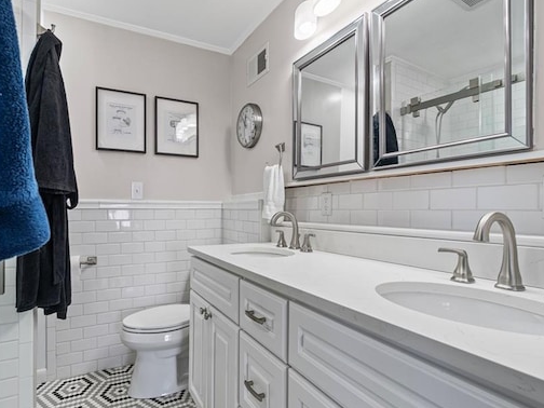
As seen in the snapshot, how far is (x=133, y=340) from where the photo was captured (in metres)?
1.63

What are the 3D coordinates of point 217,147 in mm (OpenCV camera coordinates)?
(-468, -478, 2543)

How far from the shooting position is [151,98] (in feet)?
7.40

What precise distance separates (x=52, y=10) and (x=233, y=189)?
1.74m

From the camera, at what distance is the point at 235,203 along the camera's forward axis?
2.28m

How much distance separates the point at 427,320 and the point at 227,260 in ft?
2.53

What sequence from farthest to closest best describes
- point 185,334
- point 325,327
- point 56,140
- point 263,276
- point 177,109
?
point 177,109 → point 185,334 → point 56,140 → point 263,276 → point 325,327

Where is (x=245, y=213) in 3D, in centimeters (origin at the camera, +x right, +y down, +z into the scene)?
(-19, 7, 213)

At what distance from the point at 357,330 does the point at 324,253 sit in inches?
31.9

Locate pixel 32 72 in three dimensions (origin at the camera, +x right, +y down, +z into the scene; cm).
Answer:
(-92, -50, 111)

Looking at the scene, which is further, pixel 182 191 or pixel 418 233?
pixel 182 191

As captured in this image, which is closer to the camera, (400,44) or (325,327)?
(325,327)

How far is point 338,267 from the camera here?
109cm

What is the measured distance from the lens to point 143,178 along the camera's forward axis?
2210mm

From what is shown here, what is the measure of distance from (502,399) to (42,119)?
1.47 meters

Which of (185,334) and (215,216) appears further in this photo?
(215,216)

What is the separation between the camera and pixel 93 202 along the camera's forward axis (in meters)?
2.00

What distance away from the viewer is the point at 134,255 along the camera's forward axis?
213cm

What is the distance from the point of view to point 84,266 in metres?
1.93

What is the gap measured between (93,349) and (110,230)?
2.64 feet

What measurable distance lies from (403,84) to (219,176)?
1642 millimetres

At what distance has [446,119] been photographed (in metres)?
1.09

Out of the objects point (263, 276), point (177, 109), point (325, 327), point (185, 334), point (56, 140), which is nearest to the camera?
point (325, 327)
